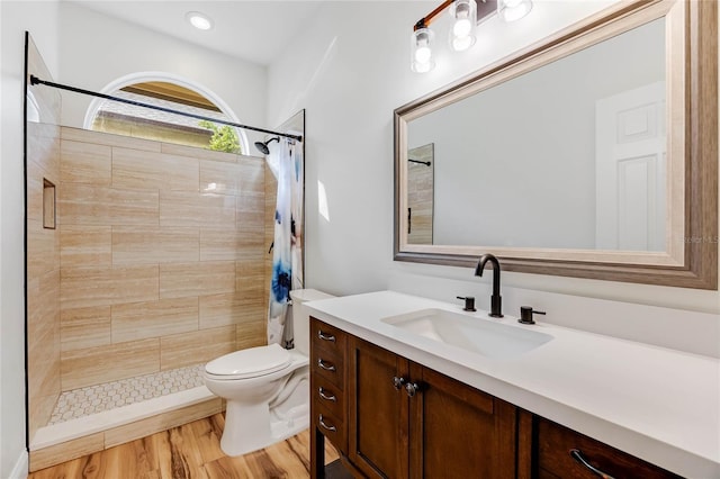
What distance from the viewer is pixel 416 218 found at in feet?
5.04

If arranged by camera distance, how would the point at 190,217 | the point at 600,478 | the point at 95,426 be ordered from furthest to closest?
the point at 190,217 → the point at 95,426 → the point at 600,478

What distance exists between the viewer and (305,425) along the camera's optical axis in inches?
77.8

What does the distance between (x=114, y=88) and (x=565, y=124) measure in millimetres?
3122

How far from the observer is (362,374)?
1.08 meters

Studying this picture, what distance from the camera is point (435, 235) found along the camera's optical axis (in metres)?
1.46

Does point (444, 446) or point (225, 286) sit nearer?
point (444, 446)

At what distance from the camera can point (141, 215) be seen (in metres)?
2.49

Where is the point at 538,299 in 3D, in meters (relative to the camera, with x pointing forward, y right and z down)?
(1.08, 0.61, 0.21)

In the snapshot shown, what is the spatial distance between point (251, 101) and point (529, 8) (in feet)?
8.68

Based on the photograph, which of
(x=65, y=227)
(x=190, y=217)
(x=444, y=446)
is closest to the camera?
(x=444, y=446)

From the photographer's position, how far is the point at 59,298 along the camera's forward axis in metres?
2.19

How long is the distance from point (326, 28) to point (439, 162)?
4.78 ft

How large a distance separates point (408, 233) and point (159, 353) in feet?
7.61

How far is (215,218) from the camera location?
2803 mm

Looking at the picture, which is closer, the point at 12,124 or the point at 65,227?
the point at 12,124

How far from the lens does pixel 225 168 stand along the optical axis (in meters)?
2.85

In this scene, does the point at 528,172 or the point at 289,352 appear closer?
the point at 528,172

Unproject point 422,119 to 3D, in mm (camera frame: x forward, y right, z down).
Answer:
(1505, 297, -570)

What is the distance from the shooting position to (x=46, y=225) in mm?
1925

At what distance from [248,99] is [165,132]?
801mm

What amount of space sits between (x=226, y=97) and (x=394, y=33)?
1.96 m

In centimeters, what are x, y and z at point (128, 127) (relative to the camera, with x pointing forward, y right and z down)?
(261, -191, -92)
